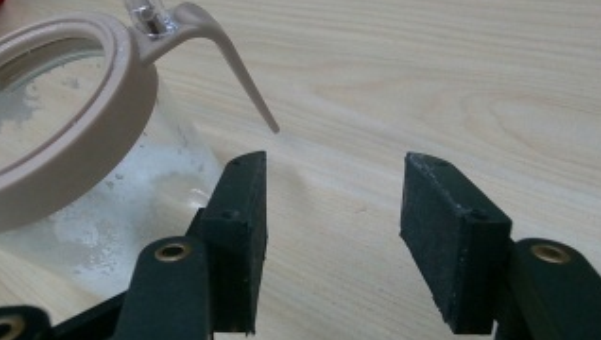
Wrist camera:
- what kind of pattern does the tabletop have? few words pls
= light wood grain
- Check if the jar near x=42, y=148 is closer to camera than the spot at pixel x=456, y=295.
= No.
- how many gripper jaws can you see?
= There are two gripper jaws in view.
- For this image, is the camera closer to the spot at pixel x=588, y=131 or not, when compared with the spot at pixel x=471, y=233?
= No.
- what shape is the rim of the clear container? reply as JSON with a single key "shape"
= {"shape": "round"}
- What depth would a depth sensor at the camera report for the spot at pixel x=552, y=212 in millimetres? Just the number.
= 156
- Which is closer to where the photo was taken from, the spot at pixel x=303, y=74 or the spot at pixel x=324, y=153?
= spot at pixel x=324, y=153
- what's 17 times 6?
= 17 times 6 is 102.
